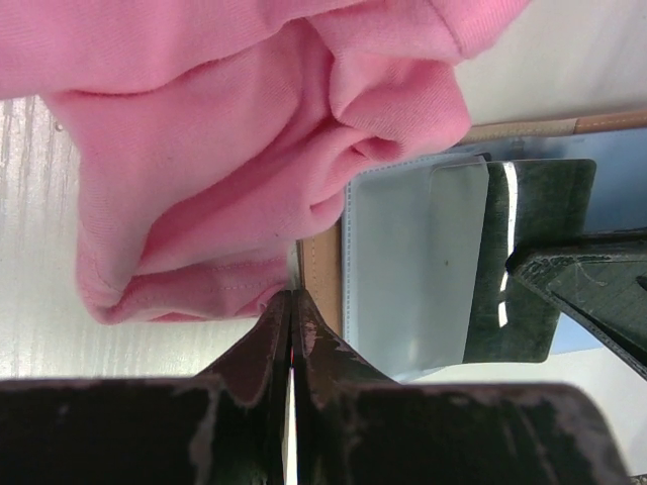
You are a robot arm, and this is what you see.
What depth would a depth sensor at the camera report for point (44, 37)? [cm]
7.6
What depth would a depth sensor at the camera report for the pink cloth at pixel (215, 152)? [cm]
10.2
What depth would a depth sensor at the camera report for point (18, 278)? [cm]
11.3
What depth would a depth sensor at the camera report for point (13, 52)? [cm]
7.5
